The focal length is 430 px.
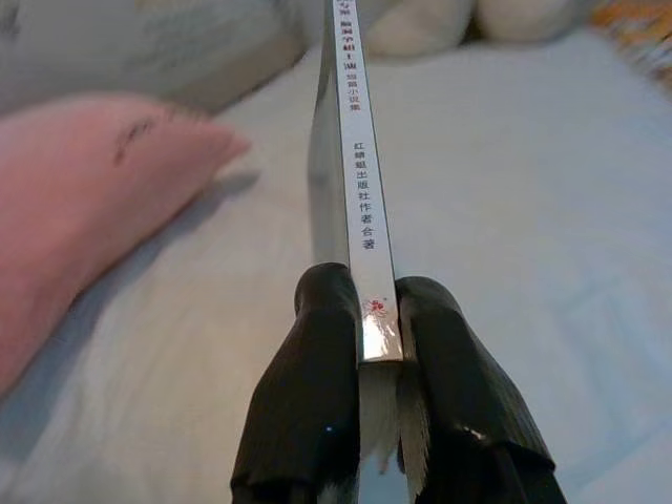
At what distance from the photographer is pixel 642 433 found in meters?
0.25

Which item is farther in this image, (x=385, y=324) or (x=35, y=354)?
(x=35, y=354)

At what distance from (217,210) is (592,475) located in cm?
43.6

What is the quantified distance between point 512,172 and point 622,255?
0.582ft

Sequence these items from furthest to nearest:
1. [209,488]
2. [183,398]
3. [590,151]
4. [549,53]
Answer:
[549,53], [590,151], [183,398], [209,488]

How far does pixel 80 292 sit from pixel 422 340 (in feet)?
1.40

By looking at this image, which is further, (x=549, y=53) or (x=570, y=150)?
(x=549, y=53)

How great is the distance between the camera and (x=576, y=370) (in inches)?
11.28

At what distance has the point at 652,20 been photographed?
924mm

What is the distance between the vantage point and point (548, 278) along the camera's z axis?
35.8 cm

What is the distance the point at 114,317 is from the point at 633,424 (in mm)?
398

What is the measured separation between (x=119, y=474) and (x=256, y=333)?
0.13m

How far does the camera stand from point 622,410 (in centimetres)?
26.1

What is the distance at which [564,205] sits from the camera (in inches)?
17.43

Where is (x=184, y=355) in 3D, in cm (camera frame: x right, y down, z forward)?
(-12.3, 8.0, 34.0)

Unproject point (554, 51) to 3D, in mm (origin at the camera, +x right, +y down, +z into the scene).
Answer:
(446, -420, 887)

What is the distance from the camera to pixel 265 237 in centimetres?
45.6

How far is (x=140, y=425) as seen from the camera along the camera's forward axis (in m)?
0.30

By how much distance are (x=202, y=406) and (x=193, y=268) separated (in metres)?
0.16

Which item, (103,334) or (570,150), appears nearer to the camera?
(103,334)

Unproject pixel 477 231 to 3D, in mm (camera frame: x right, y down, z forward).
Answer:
(136, -22, 425)

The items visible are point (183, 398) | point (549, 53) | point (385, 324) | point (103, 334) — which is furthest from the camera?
point (549, 53)

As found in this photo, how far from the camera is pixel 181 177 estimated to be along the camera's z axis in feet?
1.50
